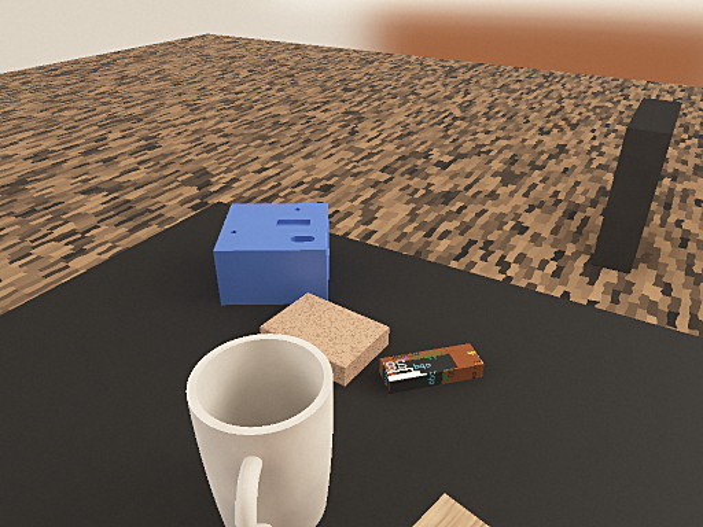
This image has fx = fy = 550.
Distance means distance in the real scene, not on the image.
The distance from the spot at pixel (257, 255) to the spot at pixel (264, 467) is 0.263 m.
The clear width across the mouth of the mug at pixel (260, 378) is 0.070 m.
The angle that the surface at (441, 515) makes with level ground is 0°.
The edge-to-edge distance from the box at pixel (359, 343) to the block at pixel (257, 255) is 0.010 m.
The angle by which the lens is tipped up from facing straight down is 59°.
